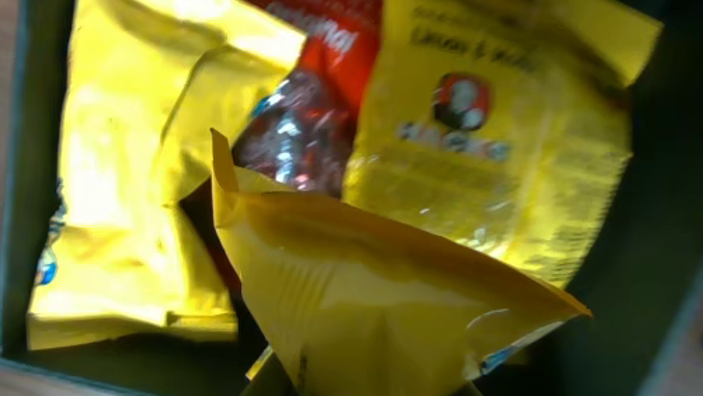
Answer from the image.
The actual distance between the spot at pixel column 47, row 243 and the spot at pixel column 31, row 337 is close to 1.2 in.
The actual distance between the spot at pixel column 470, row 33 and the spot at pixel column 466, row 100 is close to 0.8 in.
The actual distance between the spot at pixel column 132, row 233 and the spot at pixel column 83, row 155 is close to 1.0 in.
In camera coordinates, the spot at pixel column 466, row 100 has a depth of 5.4 in.
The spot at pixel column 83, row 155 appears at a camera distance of 5.1 in.
